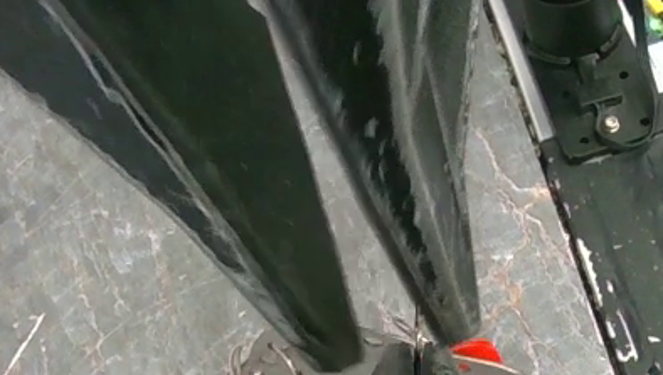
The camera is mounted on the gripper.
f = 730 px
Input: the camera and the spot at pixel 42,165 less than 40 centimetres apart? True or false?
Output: False
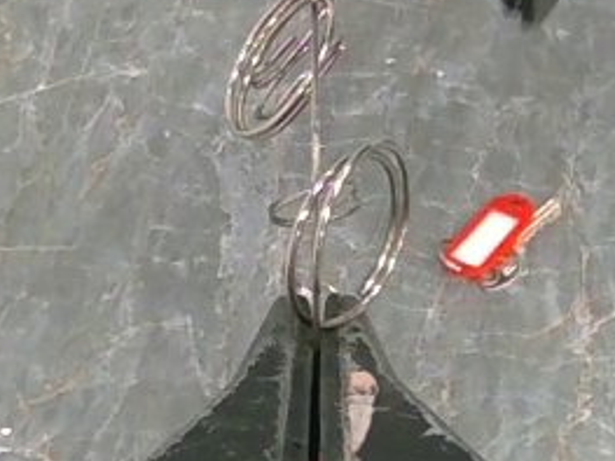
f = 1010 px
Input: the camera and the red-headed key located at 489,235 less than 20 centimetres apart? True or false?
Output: False
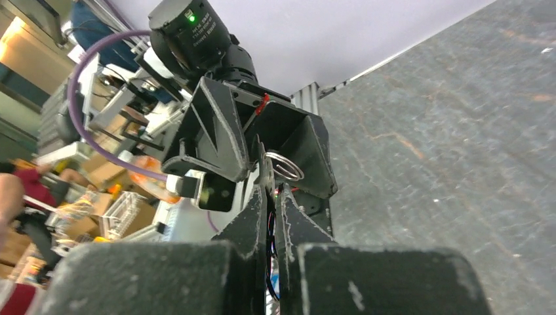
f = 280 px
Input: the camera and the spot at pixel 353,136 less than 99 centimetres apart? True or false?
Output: True
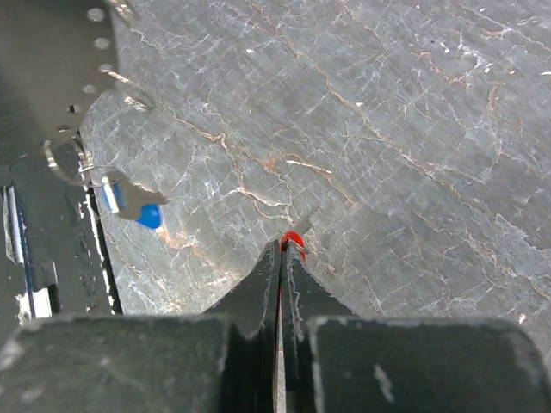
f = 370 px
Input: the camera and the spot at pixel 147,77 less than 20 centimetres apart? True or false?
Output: False
